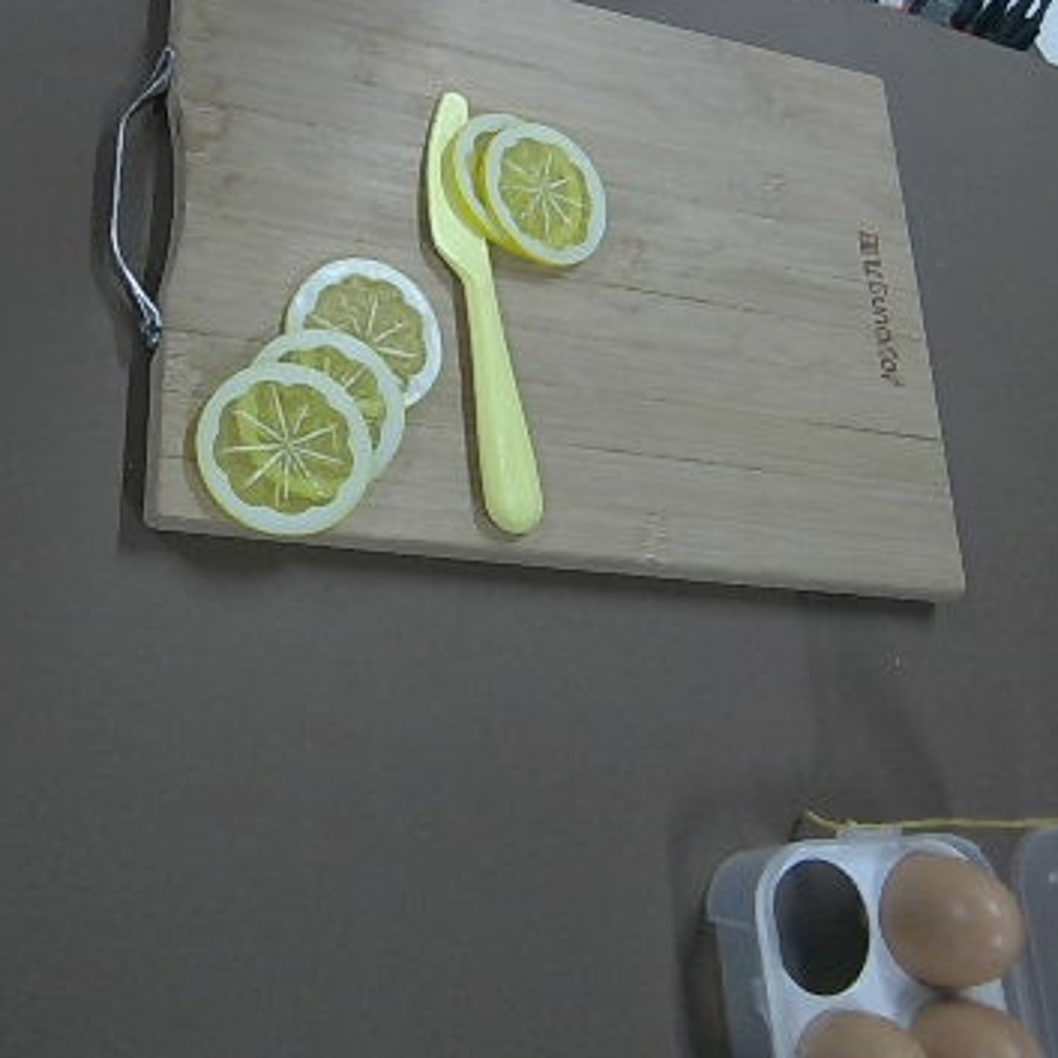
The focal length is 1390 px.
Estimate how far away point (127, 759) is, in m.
0.426
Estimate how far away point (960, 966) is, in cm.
45.4
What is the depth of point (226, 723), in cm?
44.1
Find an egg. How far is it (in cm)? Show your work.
Position in the image: (948, 915)
Edges: (879, 920), (1020, 920)
Apparent span = 1020 - 879 = 141 px
Actual span ≈ 4.4 cm
Distance from the camera = focal length × actual span / apparent span = 1390 × 4.4 / 141 = 43.4 cm
